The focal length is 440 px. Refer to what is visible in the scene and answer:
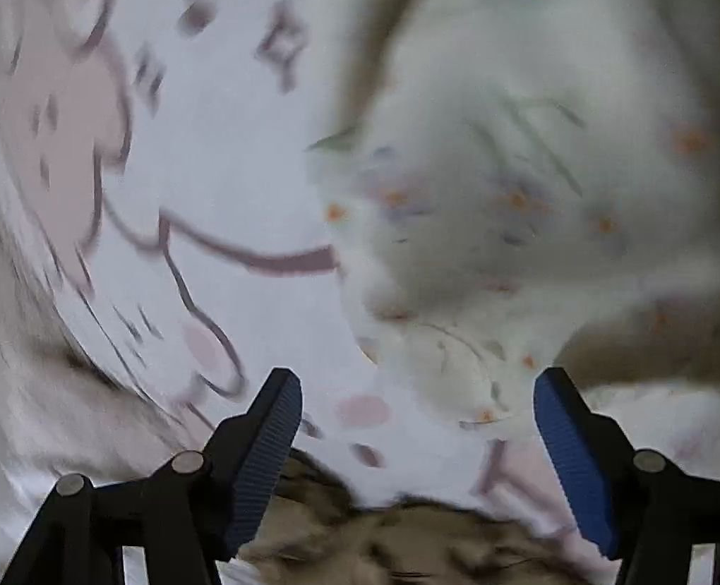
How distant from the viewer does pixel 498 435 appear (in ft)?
0.643

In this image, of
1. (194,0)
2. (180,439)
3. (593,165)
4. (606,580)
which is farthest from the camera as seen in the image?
(180,439)

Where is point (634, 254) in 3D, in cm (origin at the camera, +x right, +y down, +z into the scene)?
(8.1, -1.0, 11.0)

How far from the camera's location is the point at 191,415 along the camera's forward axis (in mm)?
434

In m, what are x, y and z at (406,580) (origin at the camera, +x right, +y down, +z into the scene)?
(0.025, 0.197, 0.248)

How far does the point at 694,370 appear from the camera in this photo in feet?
0.377

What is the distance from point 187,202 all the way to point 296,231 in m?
0.082

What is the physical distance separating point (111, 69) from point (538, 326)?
26.6 centimetres

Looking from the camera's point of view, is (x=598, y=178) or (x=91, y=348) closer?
(x=598, y=178)

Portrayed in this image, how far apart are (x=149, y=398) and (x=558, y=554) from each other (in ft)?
1.566

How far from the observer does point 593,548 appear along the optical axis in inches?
8.21

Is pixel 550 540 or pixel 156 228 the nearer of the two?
pixel 550 540

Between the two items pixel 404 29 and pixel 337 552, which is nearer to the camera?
pixel 404 29

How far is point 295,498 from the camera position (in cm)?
32.6

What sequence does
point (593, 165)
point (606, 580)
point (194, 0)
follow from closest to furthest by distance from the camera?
point (593, 165), point (194, 0), point (606, 580)

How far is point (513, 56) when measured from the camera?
0.098 metres

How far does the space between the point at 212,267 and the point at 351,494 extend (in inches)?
8.21

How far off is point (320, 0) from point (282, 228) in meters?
0.105

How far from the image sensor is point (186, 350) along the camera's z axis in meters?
0.346

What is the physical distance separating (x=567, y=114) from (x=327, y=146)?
0.287 feet

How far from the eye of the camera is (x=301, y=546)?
320 mm

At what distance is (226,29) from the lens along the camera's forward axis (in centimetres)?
15.0

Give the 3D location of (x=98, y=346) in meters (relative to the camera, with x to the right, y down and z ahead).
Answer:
(-0.352, 0.077, 0.504)
